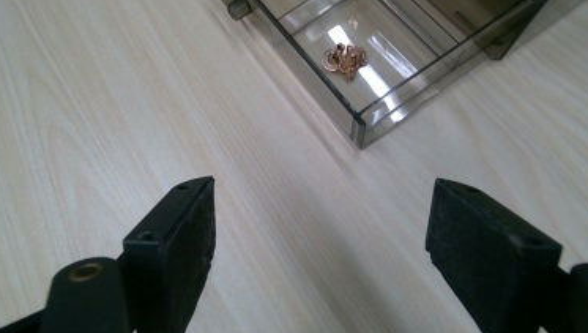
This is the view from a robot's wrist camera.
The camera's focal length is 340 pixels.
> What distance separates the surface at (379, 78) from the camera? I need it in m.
0.187 meters.
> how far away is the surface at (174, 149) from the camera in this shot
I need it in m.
0.184 meters.
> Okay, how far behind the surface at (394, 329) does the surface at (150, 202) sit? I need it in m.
0.026 meters.
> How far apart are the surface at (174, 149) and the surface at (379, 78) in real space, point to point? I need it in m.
0.117 meters.
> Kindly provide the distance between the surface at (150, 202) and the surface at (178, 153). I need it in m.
0.029 meters.
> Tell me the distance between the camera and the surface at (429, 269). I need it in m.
0.156 meters.
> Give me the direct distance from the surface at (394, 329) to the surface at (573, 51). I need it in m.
0.171 meters.
